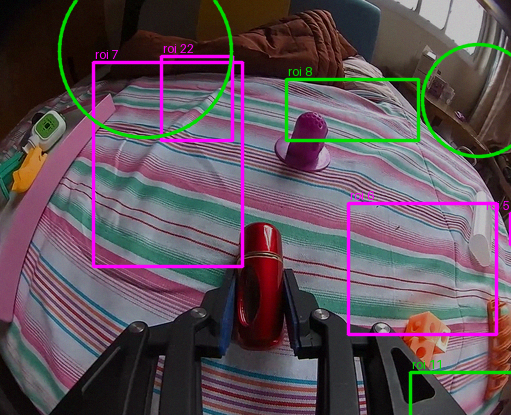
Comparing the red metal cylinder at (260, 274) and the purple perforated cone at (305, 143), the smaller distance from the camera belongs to the red metal cylinder.
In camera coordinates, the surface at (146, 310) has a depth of 98 mm.
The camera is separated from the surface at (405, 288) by 118 mm.
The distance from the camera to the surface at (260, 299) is 94 mm.
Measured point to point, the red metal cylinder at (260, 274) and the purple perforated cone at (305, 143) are 127 mm apart.
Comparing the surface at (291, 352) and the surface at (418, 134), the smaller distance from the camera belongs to the surface at (291, 352).
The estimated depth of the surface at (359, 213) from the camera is 158 mm.
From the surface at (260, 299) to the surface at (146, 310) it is 70 mm.
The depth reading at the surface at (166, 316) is 99 mm.
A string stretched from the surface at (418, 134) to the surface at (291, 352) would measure 409 mm.
